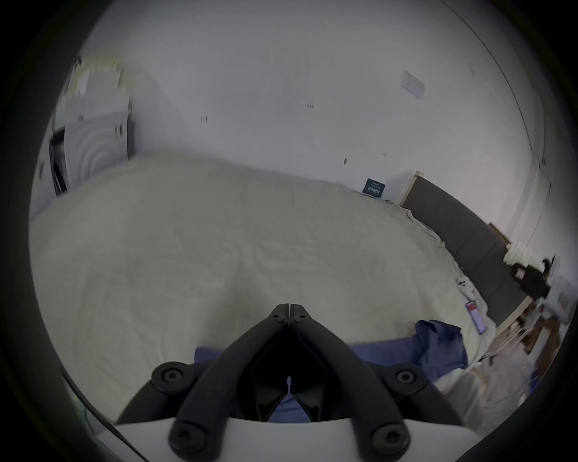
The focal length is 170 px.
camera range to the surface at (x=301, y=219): 58.6 cm
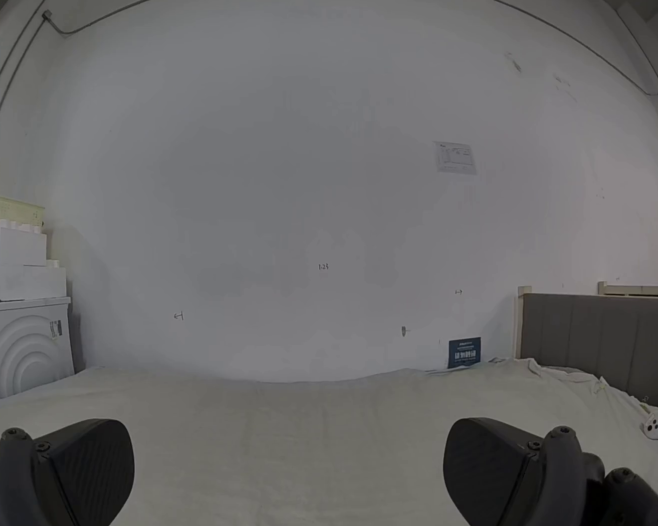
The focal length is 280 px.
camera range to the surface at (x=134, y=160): 115.4 cm
